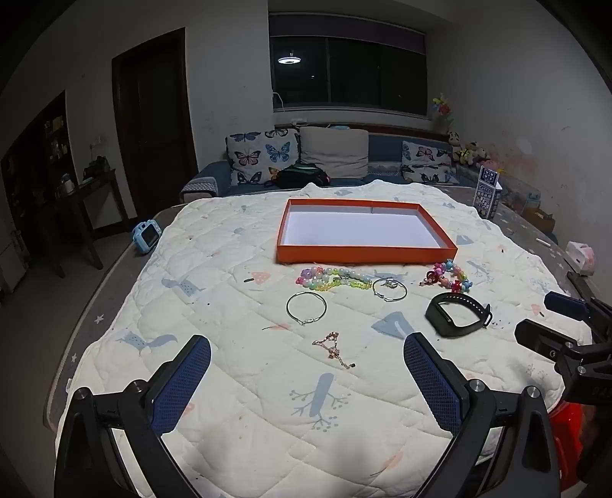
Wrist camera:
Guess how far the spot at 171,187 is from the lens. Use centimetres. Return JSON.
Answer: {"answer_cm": 206}
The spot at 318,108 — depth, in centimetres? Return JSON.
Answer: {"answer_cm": 223}
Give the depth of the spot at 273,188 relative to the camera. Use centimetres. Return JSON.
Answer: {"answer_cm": 168}
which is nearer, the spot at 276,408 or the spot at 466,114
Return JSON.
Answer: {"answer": "spot at 276,408"}
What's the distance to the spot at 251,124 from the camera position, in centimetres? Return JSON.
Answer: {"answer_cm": 183}
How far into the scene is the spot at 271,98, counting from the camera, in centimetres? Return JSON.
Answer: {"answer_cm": 171}
